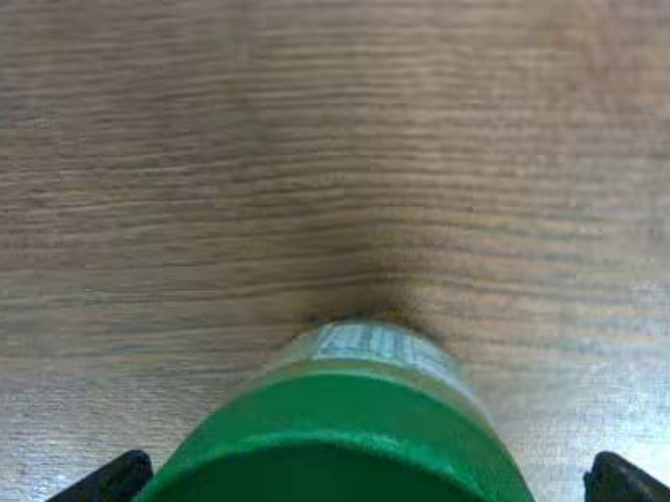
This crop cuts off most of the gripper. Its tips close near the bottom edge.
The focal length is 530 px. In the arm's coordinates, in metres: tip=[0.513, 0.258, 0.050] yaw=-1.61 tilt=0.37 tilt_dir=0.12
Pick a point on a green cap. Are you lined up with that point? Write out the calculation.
Green cap: at (339, 486)
Where the gripper would land: (363, 480)
Offset right in the picture ≈ -0.001 m
Offset up in the picture ≈ 0.013 m
Picture right, in the arm's axes = (cos(yaw), sin(yaw)) = (cos(-1.61), sin(-1.61)) = (-0.039, -0.999)
Picture up, in the arm's axes = (-sin(yaw), cos(yaw)) = (0.999, -0.039)
Move = offset right × picture right + offset up × picture up = -0.001 × (-0.039, -0.999) + 0.013 × (0.999, -0.039) = (0.013, 0.000) m
Goal = tip + move = (0.513, 0.258) + (0.013, 0.000) = (0.526, 0.258) m
Length of the move = √(0.013² + 0.000²) = 0.013 m
Lined up (within 0.02 m)? 0.013 < 0.02, so yes
